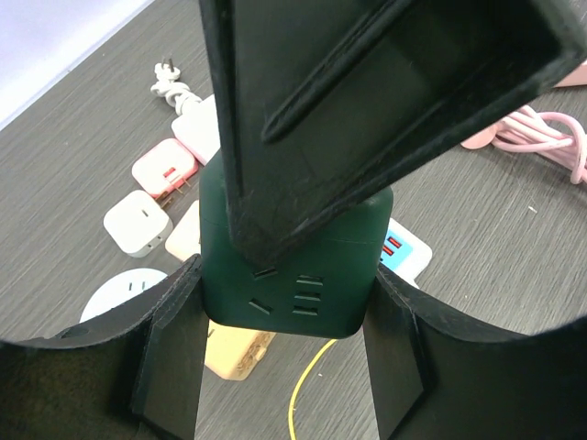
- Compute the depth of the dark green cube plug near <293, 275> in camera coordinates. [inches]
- Around 4.3 in
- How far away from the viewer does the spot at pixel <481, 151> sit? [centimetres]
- Around 37.2 cm
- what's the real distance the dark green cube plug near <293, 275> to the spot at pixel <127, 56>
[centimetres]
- Around 53.7 cm
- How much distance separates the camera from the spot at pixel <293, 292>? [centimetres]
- Around 11.2 cm
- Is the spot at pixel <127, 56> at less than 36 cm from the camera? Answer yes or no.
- No
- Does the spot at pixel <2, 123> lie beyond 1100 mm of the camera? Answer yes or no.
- No
